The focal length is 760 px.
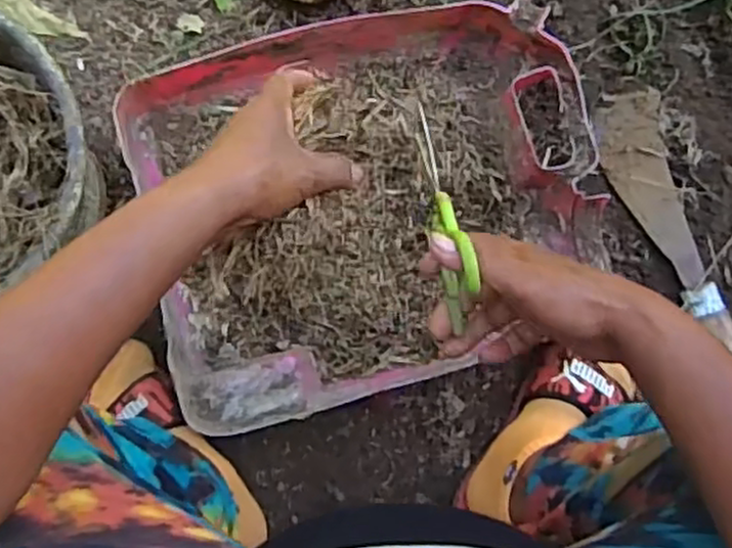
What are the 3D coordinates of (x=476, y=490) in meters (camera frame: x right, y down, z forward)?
(0.103, 0.201, 0.709)

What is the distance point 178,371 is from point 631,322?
1.344 ft

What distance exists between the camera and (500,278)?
442 millimetres

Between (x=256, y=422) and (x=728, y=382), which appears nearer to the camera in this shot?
(x=728, y=382)

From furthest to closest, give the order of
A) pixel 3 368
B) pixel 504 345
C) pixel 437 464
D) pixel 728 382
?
pixel 437 464 > pixel 504 345 > pixel 728 382 > pixel 3 368

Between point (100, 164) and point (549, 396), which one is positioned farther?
point (100, 164)

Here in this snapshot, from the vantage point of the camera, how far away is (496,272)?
442 millimetres

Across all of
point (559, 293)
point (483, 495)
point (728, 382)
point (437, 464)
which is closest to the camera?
point (728, 382)

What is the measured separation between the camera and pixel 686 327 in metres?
0.415

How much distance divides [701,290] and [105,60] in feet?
2.168

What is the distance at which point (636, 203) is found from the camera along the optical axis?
30.65 inches

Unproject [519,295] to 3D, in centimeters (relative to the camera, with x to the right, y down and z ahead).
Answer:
(8.9, 1.3, 44.2)

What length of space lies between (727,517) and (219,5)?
0.685 meters

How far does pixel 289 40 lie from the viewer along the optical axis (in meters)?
0.721

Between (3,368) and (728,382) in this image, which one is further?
(728,382)

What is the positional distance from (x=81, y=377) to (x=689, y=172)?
0.651 meters

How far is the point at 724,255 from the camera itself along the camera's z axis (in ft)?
2.582

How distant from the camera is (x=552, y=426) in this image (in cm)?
69.5

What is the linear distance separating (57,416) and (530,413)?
0.496 metres

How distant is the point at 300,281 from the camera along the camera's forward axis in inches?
29.58

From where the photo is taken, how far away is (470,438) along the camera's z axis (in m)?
0.769

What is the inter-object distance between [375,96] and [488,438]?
0.363 metres

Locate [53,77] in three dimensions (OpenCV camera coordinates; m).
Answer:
(-0.236, -0.149, 0.572)
